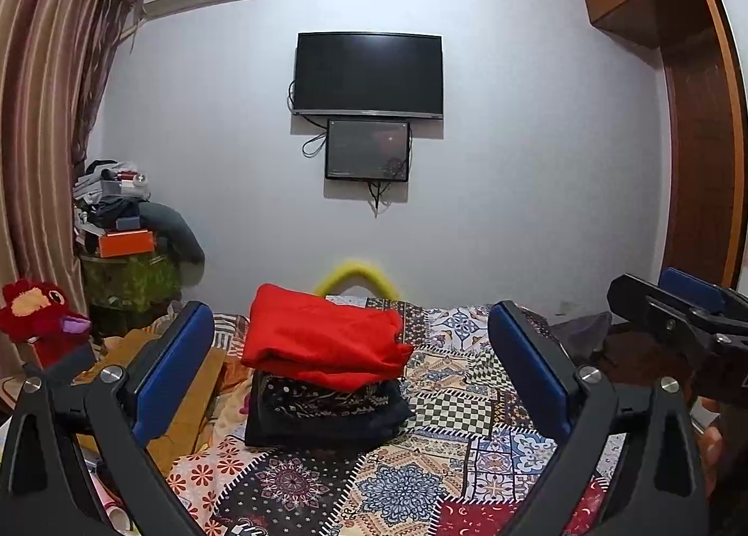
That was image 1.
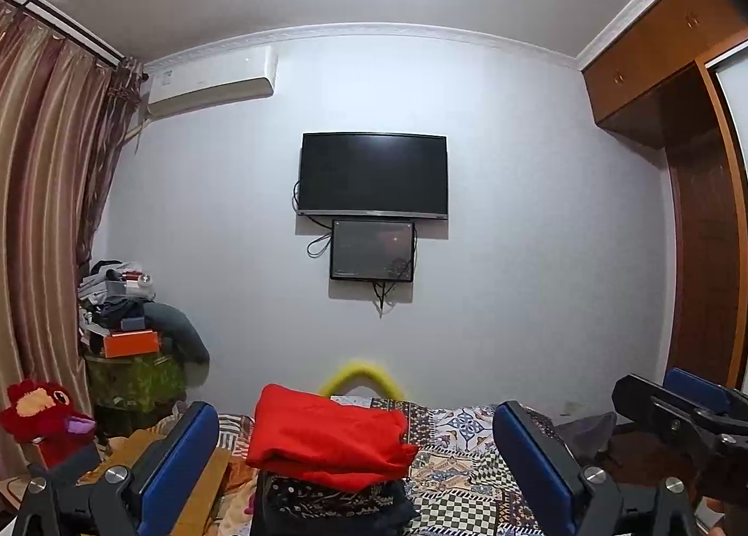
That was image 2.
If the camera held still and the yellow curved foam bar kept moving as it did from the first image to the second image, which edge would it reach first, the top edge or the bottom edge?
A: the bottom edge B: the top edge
A
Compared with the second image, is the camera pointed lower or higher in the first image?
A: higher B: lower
B
